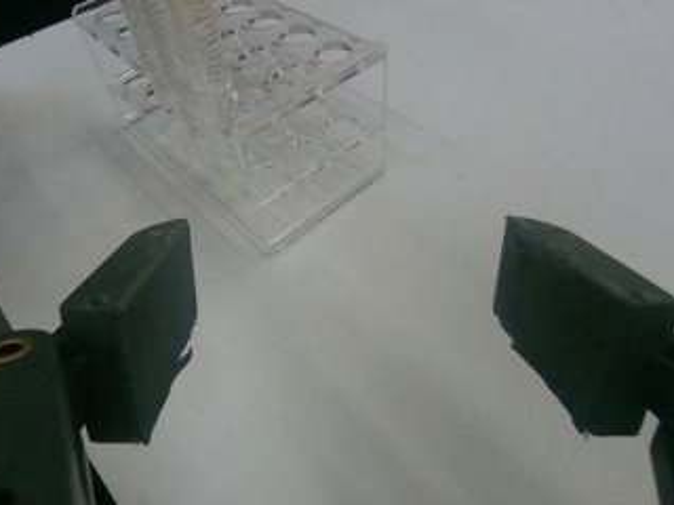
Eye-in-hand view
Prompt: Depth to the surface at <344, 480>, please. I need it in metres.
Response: ~0.159 m

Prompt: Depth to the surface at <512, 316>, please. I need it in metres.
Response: ~0.099 m

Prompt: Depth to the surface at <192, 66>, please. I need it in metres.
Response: ~0.177 m

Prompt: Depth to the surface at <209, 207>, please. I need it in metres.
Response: ~0.242 m

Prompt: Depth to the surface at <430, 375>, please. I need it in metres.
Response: ~0.180 m

